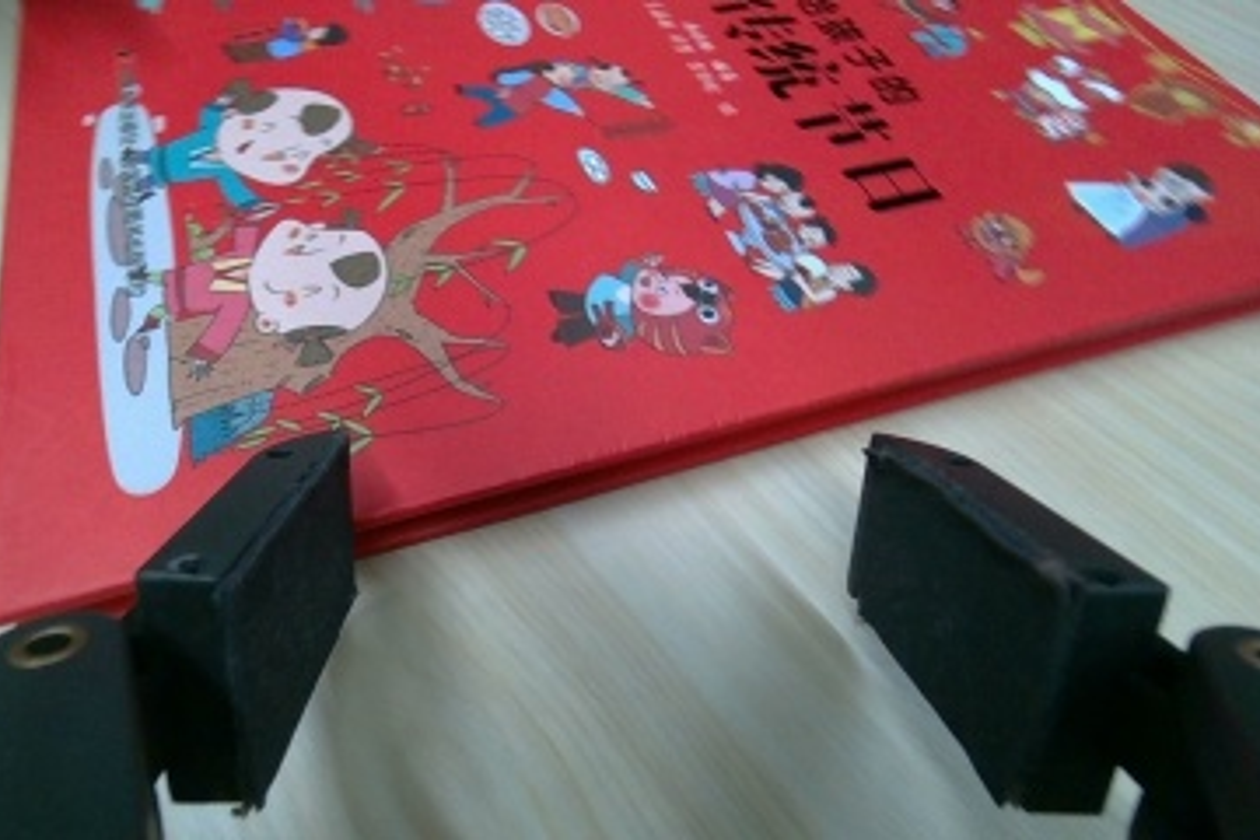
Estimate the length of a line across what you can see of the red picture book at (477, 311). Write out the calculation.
Real size ≈ 21.0 cm
Edge pixels: (1, 311), (1244, 311)
Apparent size = 1244 - 1 = 1243 px
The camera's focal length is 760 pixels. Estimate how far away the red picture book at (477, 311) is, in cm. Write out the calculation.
Distance from the camera = focal length * real size / apparent size = 760 * 21.0 / 1243 = 12.8 cm
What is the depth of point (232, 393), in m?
0.099
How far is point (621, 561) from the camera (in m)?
0.112
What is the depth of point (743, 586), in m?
0.111
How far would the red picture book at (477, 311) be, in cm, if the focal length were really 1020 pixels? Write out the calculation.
Distance from the camera = focal length * real size / apparent size = 1020 * 21.0 / 1243 = 17.2 cm
